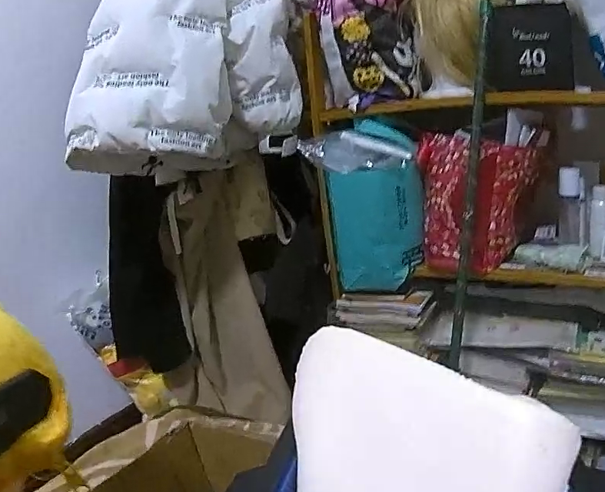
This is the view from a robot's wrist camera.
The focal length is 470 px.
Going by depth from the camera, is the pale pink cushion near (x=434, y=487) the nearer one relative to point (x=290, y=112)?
Yes.
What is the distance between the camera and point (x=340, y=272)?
Depth: 98.1 cm.
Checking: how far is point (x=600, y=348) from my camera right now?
Roughly 76.1 cm from the viewpoint.
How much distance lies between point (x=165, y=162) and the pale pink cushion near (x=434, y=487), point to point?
I'd say 89.6 cm.
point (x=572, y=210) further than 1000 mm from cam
No.
